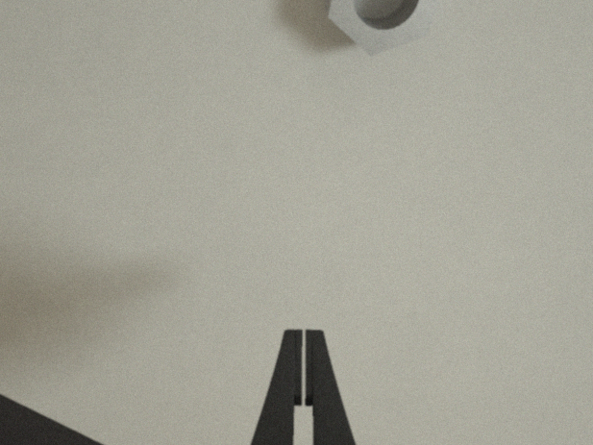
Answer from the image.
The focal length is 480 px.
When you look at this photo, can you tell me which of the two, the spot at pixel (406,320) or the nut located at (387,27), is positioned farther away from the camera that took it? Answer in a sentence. The spot at pixel (406,320) is the more distant one.
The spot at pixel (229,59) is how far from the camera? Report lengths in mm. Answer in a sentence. That's 171 mm.
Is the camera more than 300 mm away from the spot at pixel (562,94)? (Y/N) N.
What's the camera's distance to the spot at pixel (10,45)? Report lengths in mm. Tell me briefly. Somewhere near 167 mm.
